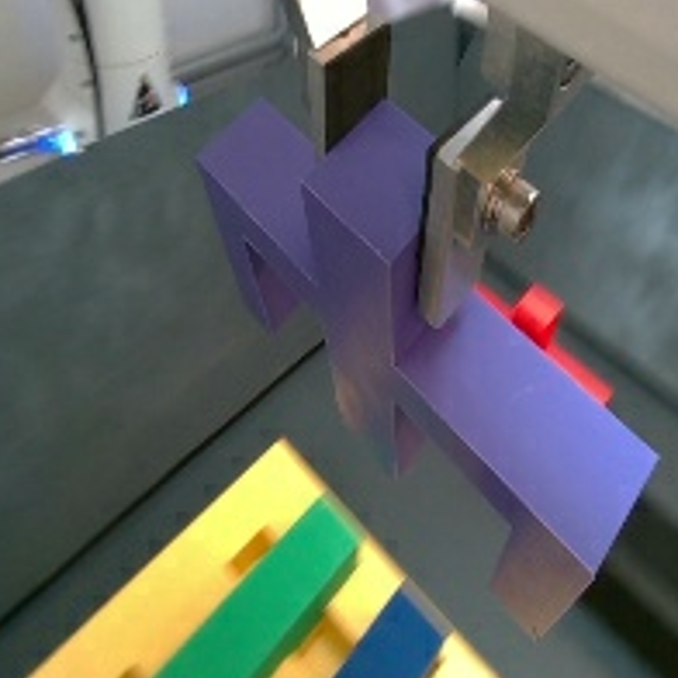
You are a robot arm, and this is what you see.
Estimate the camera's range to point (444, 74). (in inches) 27.6 inches
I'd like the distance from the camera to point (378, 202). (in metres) 0.129 metres
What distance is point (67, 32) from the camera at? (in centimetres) 55.8 centimetres
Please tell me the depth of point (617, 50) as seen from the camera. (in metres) 0.063 metres
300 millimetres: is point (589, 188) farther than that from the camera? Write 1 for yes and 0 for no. 1
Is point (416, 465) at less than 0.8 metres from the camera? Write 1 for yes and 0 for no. 1
